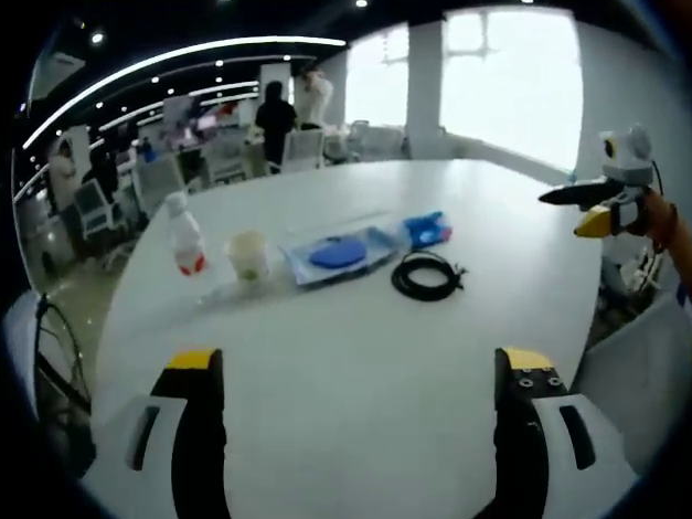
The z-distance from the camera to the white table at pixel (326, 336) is 28.4cm.
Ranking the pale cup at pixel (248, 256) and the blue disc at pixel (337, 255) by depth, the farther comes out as the blue disc.
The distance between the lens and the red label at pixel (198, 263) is 28.0cm.
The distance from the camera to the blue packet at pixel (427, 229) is 47.2cm.
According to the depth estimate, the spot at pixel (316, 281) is 37.4cm from the camera.
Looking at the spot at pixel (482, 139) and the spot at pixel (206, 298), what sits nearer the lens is the spot at pixel (206, 298).
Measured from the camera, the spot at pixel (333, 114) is 429.2cm away.
